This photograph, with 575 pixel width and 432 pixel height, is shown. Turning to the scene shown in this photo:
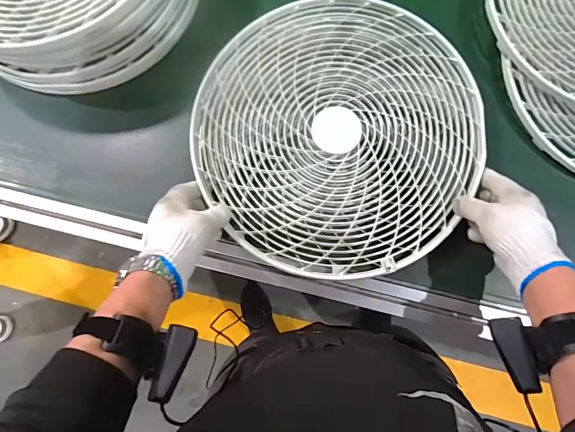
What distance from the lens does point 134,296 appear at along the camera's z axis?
0.353m

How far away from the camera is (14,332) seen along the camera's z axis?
1.338 meters

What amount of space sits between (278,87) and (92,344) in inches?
15.47

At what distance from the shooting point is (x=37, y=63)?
1.770 ft

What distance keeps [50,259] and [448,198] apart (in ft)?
4.632

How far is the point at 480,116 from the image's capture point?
1.622 feet

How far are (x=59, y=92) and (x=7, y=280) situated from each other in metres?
1.098

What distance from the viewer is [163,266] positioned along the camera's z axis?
1.237 feet

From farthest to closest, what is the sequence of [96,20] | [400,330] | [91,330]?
[400,330], [96,20], [91,330]

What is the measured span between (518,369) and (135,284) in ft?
1.254

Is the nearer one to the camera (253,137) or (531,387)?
(531,387)

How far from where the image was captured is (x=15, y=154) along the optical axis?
22.03 inches

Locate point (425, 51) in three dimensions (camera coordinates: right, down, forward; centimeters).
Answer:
(19.9, -23.6, 51.7)

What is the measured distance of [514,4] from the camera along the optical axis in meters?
0.512

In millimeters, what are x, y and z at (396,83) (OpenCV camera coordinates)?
(155, -189, 514)

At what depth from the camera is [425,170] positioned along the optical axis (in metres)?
0.498

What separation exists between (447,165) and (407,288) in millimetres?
176

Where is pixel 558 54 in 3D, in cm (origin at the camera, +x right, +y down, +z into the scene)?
(37.5, -22.5, 49.8)

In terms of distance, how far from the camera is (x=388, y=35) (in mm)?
521

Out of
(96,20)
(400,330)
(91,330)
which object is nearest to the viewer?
(91,330)

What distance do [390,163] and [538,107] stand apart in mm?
228

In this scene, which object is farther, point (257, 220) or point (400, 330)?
point (400, 330)
